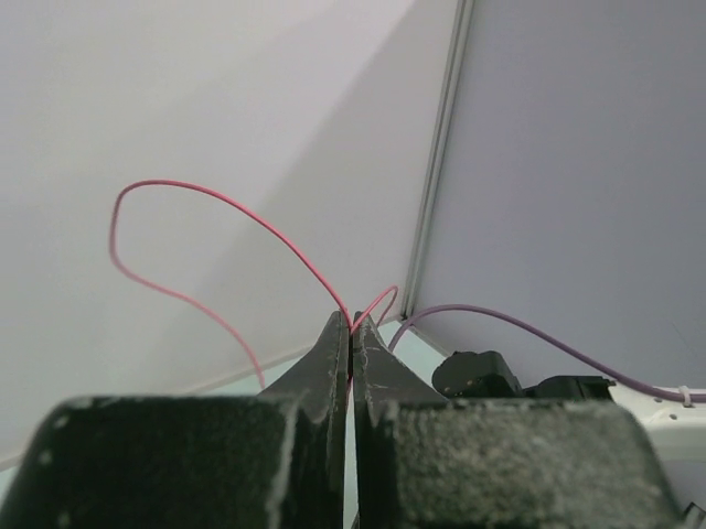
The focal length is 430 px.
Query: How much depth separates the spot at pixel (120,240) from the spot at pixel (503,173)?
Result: 0.241 m
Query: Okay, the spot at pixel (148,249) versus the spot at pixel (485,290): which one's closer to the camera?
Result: the spot at pixel (148,249)
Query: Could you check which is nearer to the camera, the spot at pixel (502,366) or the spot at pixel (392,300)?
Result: the spot at pixel (502,366)
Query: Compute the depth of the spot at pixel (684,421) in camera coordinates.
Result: 0.363 m
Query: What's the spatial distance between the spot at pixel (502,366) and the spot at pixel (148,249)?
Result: 0.588 m
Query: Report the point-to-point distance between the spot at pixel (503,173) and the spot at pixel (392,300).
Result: 0.450 m
